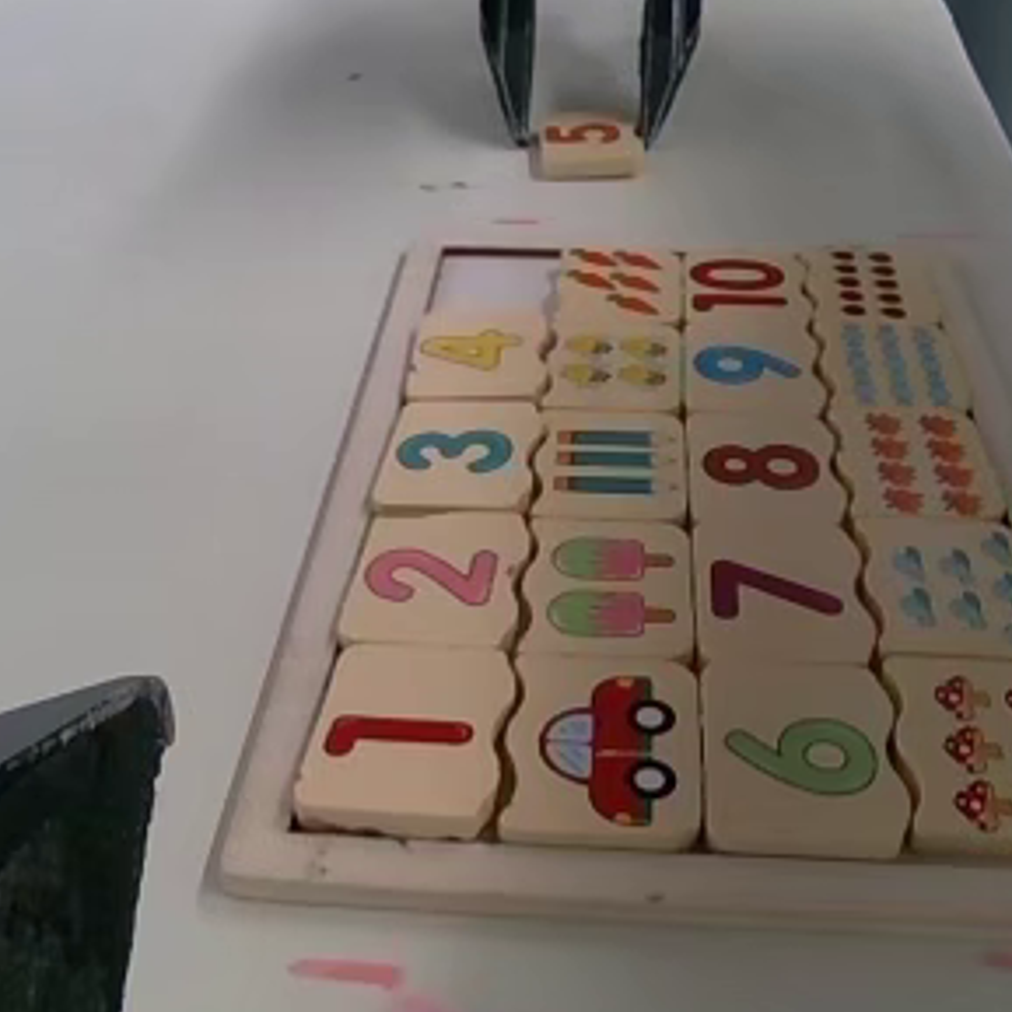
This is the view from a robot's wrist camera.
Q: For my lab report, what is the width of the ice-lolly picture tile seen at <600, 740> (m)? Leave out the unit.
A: 0.028
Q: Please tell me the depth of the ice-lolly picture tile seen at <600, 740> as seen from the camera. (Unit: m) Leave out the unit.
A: 0.202
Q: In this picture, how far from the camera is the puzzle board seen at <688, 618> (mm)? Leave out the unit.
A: 223
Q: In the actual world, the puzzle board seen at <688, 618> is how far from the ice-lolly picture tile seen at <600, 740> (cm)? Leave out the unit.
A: 3.1
